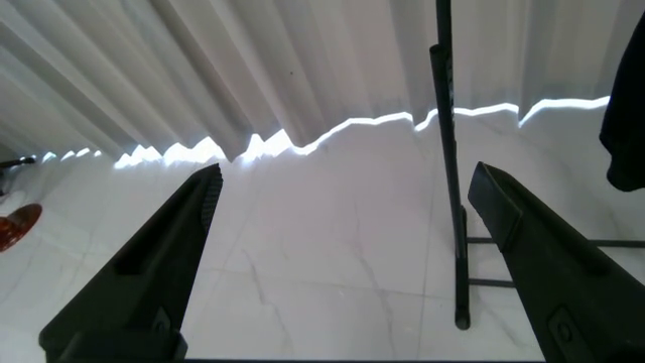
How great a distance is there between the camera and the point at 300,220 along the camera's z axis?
4.421 feet

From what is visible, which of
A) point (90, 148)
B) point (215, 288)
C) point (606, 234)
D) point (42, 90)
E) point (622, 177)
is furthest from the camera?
point (90, 148)

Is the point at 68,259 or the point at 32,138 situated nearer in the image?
the point at 68,259

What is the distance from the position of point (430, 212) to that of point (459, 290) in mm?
309

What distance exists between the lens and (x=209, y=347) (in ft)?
3.707

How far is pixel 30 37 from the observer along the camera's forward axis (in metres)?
1.325

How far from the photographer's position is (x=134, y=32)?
47.24 inches

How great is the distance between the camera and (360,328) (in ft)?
3.323

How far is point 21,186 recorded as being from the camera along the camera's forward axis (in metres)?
2.306

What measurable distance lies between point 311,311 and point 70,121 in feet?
5.443

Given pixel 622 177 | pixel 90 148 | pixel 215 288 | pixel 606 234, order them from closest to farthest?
pixel 622 177 → pixel 606 234 → pixel 215 288 → pixel 90 148

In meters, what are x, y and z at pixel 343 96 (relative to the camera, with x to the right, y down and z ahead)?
(0.105, -0.401, 1.506)

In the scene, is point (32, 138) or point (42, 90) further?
point (32, 138)

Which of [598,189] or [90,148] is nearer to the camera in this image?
[598,189]

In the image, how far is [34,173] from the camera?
91.81 inches

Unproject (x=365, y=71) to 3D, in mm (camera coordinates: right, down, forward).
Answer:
(190, -473, 1376)

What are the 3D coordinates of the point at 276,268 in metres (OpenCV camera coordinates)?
(-0.165, 0.323, 1.247)

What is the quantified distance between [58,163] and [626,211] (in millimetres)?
3063

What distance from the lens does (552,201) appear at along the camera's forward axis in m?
1.056

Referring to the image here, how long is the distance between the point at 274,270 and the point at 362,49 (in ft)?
3.049

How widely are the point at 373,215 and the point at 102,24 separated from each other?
1274 mm

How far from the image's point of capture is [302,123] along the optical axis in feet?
5.056

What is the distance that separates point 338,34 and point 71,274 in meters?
1.702
